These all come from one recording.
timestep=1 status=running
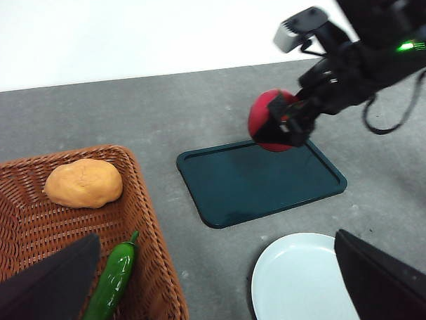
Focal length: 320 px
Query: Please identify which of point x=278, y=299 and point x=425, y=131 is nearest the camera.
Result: Point x=278, y=299
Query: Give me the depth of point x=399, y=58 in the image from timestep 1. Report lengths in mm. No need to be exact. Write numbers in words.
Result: Three hundred three millimetres
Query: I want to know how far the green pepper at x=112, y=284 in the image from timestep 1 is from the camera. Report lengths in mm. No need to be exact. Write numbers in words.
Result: Three hundred forty-four millimetres
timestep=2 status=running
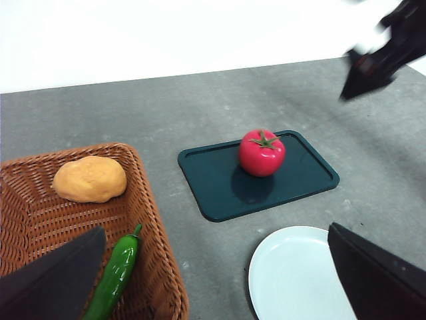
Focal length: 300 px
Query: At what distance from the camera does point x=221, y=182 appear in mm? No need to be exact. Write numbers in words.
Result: Five hundred fifteen millimetres
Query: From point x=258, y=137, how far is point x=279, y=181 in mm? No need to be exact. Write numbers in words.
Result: Eighty-nine millimetres
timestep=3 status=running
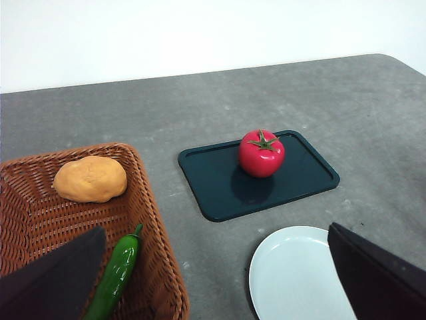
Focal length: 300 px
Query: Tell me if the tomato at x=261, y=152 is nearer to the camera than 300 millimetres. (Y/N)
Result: N
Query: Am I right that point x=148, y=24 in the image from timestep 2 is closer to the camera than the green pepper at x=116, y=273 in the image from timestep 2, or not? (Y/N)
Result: N
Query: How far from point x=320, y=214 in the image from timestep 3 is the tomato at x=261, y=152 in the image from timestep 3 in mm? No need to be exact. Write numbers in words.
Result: One hundred forty millimetres
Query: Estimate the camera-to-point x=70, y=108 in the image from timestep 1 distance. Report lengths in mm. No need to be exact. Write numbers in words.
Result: Six hundred thirty millimetres
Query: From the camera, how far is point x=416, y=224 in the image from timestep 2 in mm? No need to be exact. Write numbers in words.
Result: Five hundred four millimetres
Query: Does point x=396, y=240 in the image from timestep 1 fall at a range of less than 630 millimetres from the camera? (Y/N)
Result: Y
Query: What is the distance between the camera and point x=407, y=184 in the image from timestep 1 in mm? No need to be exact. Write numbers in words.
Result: Five hundred seventy-four millimetres
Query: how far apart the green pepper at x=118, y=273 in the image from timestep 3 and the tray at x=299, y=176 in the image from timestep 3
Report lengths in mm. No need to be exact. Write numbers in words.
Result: Three hundred forty-seven millimetres
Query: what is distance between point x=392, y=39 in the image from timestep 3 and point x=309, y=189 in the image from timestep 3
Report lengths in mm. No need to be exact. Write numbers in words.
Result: Eight hundred nine millimetres
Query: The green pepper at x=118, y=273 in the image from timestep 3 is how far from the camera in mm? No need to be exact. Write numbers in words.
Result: Three hundred forty-five millimetres
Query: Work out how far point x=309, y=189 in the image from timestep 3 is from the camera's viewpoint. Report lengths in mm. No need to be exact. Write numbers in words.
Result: Five hundred twenty-eight millimetres
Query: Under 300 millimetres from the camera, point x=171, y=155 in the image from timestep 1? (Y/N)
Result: N
